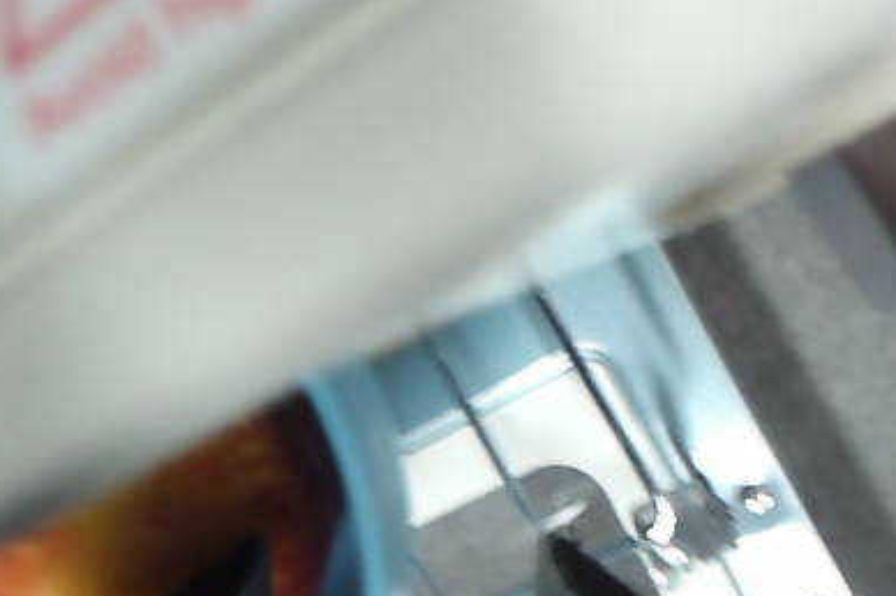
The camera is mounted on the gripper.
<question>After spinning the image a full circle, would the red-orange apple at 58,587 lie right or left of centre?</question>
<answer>left</answer>
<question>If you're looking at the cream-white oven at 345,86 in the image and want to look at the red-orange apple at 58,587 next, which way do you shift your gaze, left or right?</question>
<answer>left</answer>
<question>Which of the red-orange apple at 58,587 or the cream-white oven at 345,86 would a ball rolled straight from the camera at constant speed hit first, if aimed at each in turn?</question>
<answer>the cream-white oven</answer>
